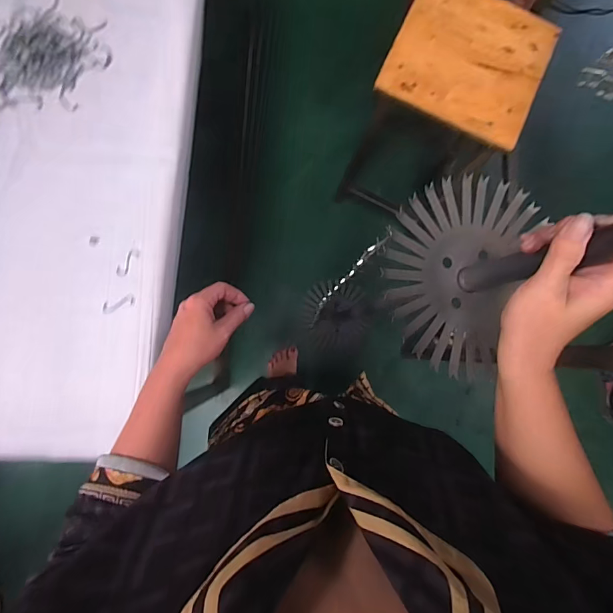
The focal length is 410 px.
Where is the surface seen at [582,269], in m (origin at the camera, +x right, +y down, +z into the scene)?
(0.189, -0.026, 0.268)

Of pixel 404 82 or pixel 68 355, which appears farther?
pixel 404 82

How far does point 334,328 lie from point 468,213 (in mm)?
661

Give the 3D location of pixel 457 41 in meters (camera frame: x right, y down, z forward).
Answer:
(0.303, -0.531, 0.791)

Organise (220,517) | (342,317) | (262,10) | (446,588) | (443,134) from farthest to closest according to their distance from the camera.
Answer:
(262,10) > (443,134) > (342,317) > (220,517) > (446,588)

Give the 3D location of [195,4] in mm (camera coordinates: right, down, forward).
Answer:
(-161, -442, 598)

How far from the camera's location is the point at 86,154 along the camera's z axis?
563mm

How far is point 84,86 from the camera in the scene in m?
0.575

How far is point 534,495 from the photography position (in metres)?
0.325

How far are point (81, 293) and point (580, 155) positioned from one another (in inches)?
72.52

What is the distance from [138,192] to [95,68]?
192mm

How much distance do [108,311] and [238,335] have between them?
2.629 ft

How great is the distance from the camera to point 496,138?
0.774m

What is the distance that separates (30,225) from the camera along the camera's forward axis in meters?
0.542

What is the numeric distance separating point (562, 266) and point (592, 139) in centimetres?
167.5

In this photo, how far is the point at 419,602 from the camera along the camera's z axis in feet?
0.632

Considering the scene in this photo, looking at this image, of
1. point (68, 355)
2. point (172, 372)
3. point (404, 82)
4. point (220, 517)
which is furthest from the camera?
point (404, 82)

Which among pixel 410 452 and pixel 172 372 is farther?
pixel 172 372

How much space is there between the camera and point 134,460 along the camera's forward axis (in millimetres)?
397

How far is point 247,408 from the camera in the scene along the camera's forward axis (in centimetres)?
60.8

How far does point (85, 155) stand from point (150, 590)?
531 millimetres

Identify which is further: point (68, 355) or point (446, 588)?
point (68, 355)

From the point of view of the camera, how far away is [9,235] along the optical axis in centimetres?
53.9
